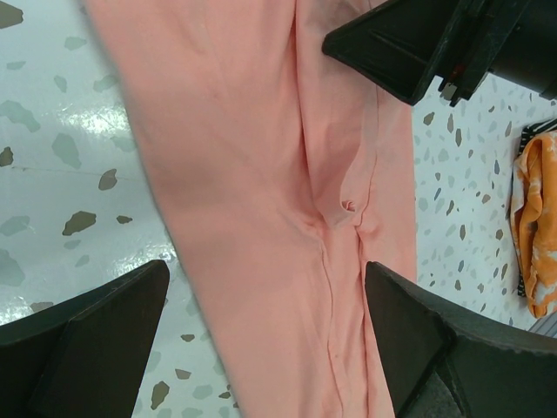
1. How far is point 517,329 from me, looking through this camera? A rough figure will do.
8 cm.
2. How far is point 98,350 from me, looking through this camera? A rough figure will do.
9 cm.
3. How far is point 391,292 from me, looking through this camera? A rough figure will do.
11 cm.
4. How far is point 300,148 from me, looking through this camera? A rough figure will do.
27 cm.
